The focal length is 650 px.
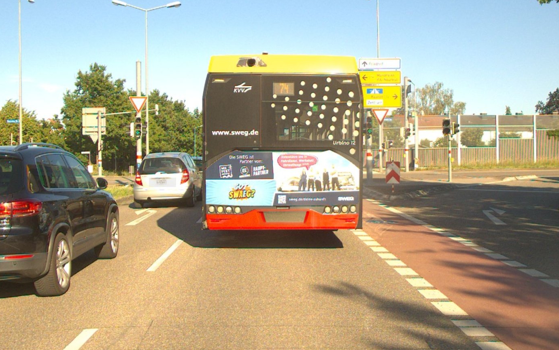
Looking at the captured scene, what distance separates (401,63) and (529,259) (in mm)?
21567

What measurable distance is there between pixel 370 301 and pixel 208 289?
1869 mm

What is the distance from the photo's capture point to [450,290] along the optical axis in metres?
7.53

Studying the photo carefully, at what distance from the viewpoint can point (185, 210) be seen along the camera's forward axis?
724 inches

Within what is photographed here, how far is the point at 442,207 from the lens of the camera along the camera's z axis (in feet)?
64.0

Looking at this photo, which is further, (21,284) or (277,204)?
(277,204)

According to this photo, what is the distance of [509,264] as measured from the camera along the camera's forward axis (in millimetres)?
9388

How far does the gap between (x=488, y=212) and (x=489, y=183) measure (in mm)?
13944

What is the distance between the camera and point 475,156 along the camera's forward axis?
212 feet

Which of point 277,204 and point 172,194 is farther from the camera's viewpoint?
point 172,194

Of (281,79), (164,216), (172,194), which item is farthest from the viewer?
(172,194)

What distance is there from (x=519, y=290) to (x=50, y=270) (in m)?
5.23

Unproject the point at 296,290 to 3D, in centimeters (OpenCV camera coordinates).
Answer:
(19, 127, 760)

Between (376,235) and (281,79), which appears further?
(376,235)

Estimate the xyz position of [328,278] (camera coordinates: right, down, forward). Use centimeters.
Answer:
(61, 124, 825)

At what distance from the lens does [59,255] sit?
7308 mm

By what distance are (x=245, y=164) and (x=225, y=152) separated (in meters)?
0.37

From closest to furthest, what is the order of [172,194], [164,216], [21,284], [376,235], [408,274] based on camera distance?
[21,284], [408,274], [376,235], [164,216], [172,194]

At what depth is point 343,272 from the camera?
8.66m

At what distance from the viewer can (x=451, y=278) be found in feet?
27.1

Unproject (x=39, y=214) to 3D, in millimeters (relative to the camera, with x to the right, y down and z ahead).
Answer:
(-2544, 397, 6976)

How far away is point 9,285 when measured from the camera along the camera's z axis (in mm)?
6986

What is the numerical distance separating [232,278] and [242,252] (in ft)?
6.72
